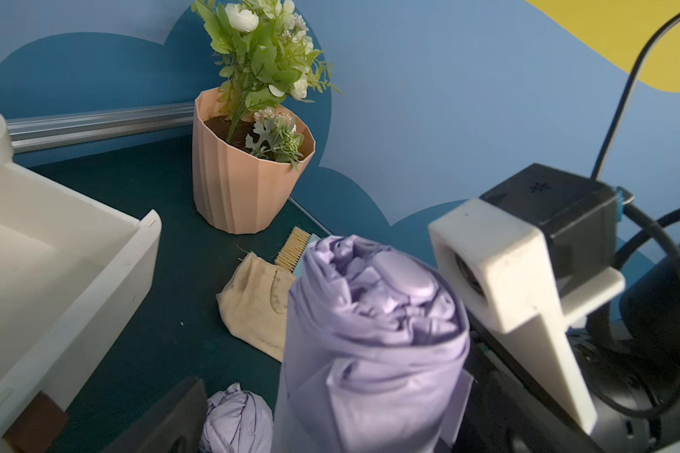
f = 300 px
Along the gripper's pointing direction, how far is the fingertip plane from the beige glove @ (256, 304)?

290 mm.

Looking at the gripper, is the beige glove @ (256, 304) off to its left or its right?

Left.

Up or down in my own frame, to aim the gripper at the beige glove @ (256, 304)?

Down.

